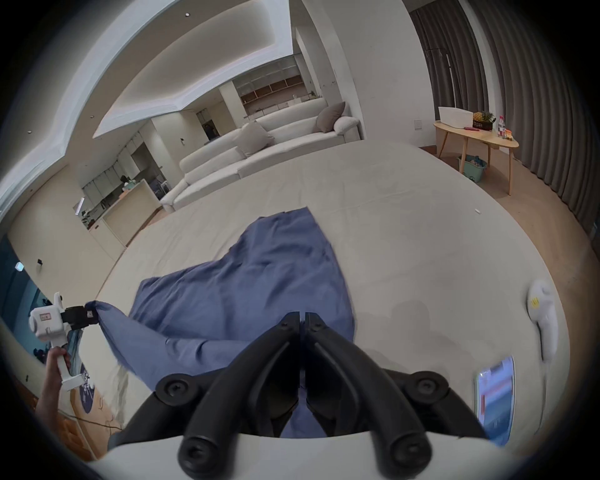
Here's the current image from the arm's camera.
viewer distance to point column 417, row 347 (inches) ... 6.6
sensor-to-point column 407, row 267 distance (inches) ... 10.0
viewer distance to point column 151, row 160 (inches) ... 145.7
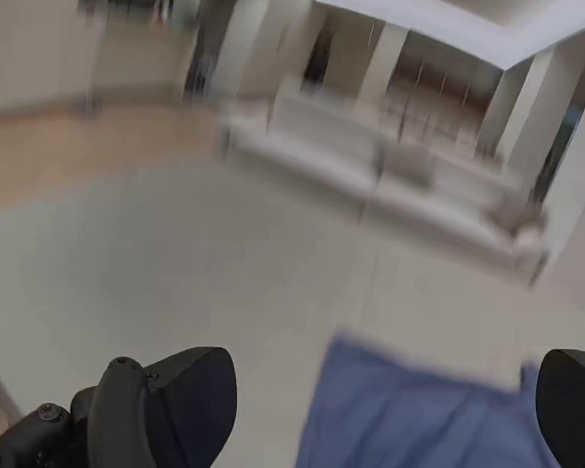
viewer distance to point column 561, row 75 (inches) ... 87.0
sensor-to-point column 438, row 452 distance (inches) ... 19.3
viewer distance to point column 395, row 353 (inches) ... 31.6
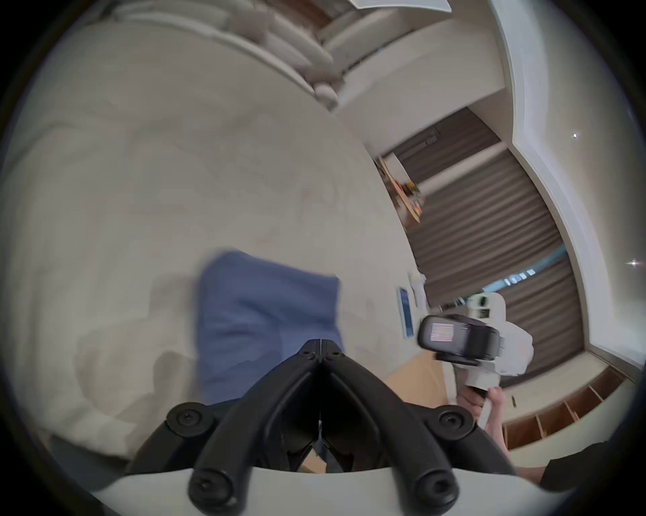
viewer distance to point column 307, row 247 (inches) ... 12.9
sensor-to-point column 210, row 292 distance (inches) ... 7.2
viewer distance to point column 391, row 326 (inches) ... 17.2
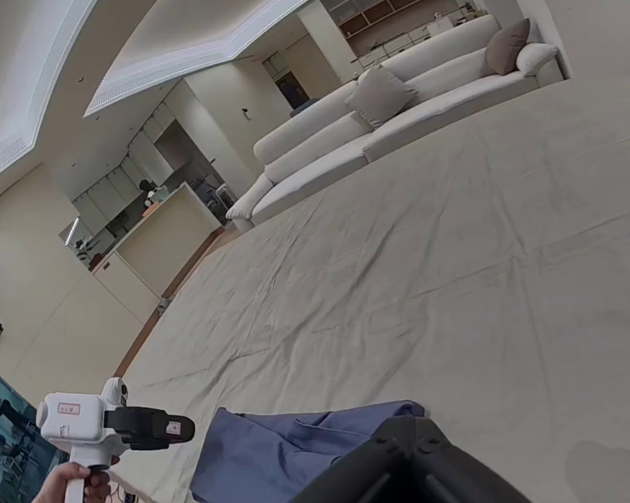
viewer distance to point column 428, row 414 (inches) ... 12.1
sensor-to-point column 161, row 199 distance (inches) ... 181.3
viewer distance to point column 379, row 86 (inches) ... 87.1
